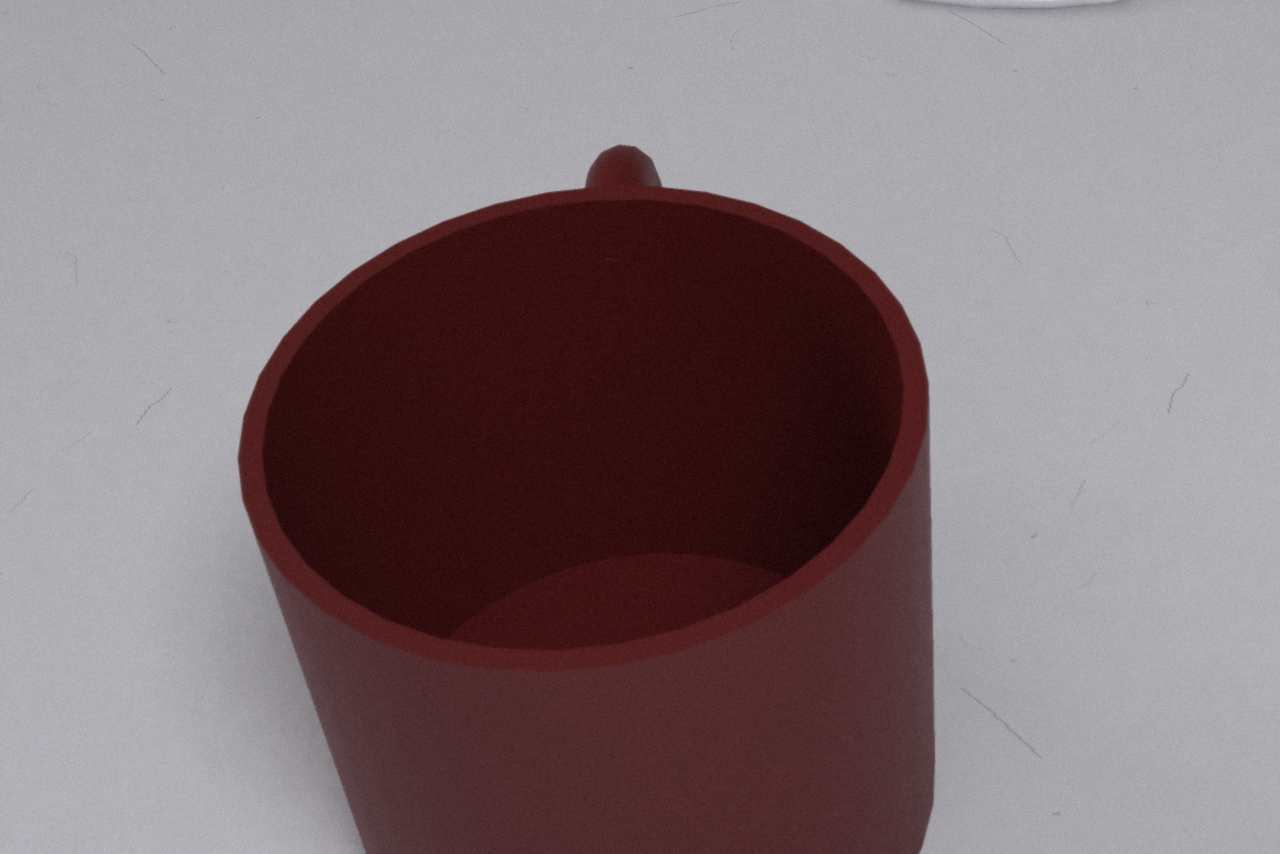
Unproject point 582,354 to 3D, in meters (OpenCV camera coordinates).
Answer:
(-0.008, -0.011, 0.303)

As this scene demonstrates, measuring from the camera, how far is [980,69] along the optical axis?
0.425m

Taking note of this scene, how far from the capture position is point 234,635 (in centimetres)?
33.6

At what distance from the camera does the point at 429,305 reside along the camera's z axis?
0.287 meters

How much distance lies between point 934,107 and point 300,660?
0.209m

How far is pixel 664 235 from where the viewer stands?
0.940ft

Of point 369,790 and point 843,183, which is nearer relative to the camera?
point 369,790

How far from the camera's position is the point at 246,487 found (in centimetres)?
25.1

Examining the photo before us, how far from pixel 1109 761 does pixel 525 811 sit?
0.098m

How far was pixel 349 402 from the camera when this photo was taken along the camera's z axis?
0.283m

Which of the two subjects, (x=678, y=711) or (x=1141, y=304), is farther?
(x=1141, y=304)

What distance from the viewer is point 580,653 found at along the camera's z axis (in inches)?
8.94

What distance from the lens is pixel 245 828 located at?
1.013 feet

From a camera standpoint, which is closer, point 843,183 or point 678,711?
point 678,711

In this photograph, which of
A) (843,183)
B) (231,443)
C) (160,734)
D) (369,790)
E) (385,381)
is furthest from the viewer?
(843,183)

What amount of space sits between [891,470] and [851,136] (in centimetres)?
18.3

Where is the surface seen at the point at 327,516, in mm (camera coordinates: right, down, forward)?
(-43, 12, 284)

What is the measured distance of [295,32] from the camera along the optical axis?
1.517ft

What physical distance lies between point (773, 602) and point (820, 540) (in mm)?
85

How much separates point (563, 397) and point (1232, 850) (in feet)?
0.375

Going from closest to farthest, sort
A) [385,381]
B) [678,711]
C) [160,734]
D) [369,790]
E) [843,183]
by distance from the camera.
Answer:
[678,711], [369,790], [385,381], [160,734], [843,183]

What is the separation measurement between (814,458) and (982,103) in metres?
0.141

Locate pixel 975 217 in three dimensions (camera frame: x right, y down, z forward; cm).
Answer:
(6.3, -3.9, 39.1)
